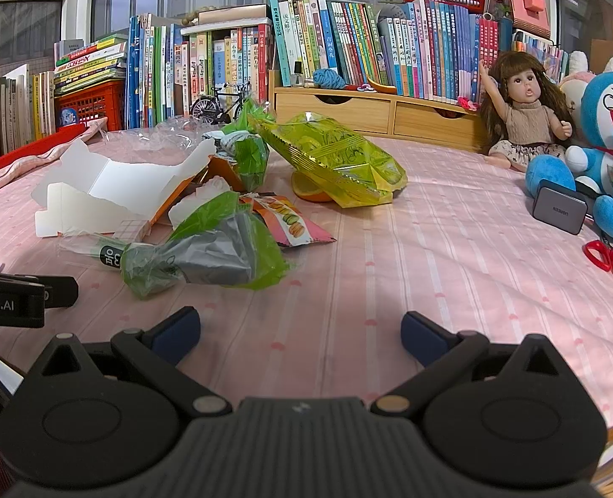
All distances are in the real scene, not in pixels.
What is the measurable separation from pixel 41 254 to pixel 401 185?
338mm

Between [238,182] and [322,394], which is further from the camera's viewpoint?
[238,182]

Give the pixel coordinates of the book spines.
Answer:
[347,46]

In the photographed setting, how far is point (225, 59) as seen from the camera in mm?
590

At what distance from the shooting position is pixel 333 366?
0.133 m

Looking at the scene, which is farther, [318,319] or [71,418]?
[318,319]

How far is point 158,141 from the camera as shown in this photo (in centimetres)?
32.4

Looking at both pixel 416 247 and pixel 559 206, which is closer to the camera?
pixel 416 247

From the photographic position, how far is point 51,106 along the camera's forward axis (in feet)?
1.762

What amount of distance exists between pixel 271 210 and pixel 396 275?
97mm

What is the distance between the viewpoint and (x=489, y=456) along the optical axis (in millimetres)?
38

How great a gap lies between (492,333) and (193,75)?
725mm

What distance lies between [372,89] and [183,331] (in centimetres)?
61.9

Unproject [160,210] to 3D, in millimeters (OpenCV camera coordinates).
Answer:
(-114, -29, 225)

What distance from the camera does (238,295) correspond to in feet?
0.563

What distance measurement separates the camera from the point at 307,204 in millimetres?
277

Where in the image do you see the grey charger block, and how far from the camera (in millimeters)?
(558, 210), 270 millimeters

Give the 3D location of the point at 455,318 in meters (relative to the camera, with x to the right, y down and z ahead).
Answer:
(0.082, 0.039, 0.158)

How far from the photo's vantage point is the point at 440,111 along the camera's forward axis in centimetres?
56.7
